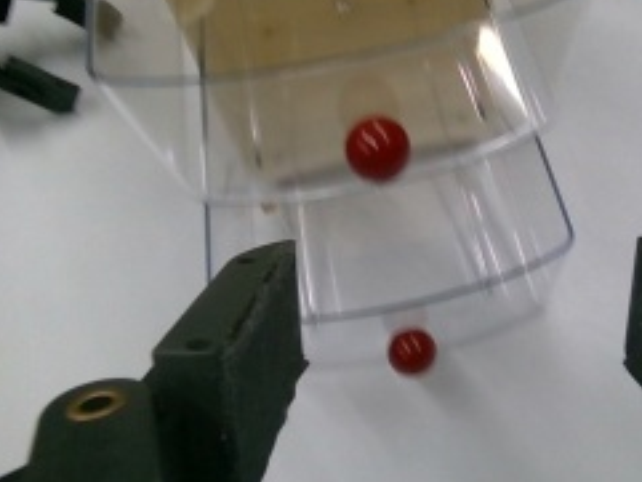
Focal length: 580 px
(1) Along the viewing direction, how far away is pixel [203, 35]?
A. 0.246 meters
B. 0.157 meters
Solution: A
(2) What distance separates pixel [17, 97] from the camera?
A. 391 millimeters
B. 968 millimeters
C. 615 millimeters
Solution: A
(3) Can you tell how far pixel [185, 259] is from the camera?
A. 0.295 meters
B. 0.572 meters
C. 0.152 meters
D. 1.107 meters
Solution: A
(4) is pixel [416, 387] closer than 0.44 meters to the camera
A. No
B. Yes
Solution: B
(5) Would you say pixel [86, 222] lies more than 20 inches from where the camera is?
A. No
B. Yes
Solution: A
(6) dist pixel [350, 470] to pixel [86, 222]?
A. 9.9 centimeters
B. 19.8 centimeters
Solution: B
